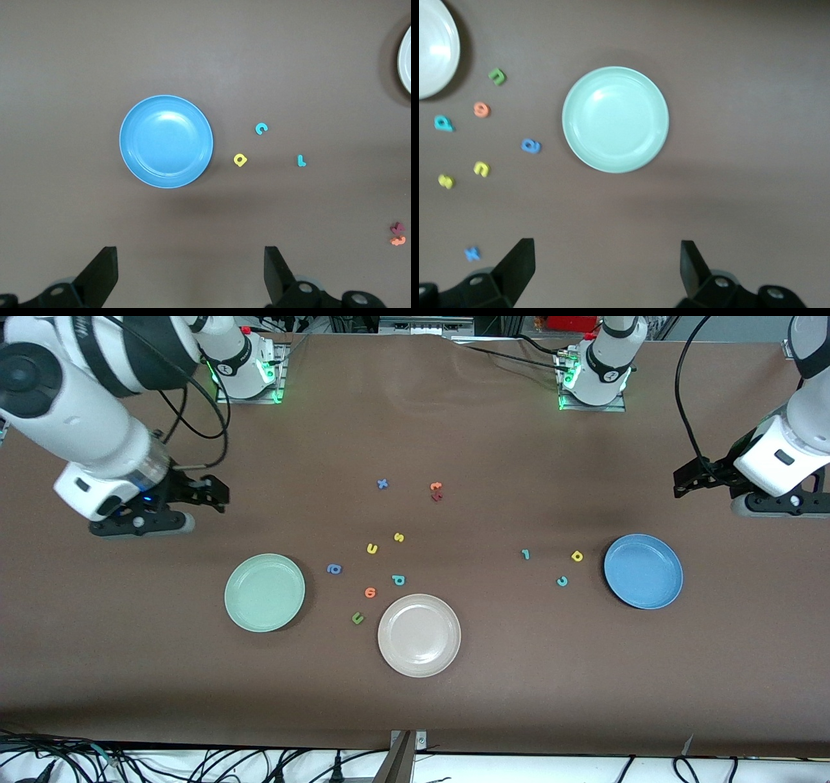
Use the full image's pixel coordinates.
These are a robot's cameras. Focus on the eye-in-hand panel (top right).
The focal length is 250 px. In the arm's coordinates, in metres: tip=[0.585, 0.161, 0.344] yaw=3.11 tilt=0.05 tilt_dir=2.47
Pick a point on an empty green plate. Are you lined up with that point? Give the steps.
Empty green plate: pixel (615, 119)
Going straight down, the gripper lands at: (611, 160)
Error right in the picture ≈ 0.008 m
Error up in the picture ≈ 0.081 m
Picture right, in the arm's axes = (cos(yaw), sin(yaw)) = (cos(3.11), sin(3.11)) = (-1.000, 0.032)
Picture up, in the arm's axes = (-sin(yaw), cos(yaw)) = (-0.032, -1.000)
Move = error right · picture right + error up · picture up = 0.008 · (-1.000, 0.032) + 0.081 · (-0.032, -1.000) = (-0.011, -0.081) m
New position = tip + move = (0.585, 0.161) + (-0.011, -0.081) = (0.574, 0.080) m
Length of the move = √((-0.011)² + (-0.081)²) = 0.082 m
Lined up (within 0.02 m)? 0.082 ≥ 0.02, so no
